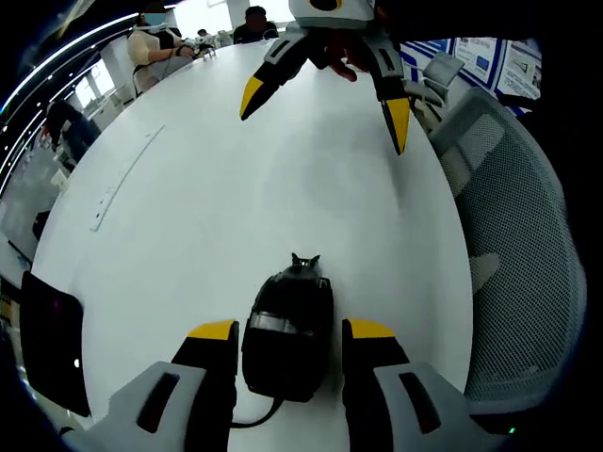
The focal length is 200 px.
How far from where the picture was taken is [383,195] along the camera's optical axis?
0.727 ft

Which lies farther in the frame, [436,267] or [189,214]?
[189,214]

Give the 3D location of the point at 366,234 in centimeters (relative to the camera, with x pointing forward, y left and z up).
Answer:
(19.9, -7.1, -0.5)

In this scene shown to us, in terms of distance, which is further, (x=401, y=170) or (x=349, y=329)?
(x=401, y=170)

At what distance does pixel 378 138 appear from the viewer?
10.85 inches

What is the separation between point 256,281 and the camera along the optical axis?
0.599 feet

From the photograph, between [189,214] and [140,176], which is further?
[140,176]

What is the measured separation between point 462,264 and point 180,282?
0.317 meters

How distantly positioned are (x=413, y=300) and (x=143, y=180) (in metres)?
0.428

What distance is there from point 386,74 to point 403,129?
0.054 m

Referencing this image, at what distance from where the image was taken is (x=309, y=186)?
23.3cm

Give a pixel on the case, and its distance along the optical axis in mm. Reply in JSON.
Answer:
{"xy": [287, 325], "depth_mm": 82}

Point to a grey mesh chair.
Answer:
(509,217)

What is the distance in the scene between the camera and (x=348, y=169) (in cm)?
24.5

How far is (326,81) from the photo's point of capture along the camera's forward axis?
0.405 metres

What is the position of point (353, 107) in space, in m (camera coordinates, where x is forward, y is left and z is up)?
(0.328, -0.111, 0.236)

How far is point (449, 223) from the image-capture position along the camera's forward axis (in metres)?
0.198

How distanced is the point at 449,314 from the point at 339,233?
152 millimetres

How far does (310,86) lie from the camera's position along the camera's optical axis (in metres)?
0.390
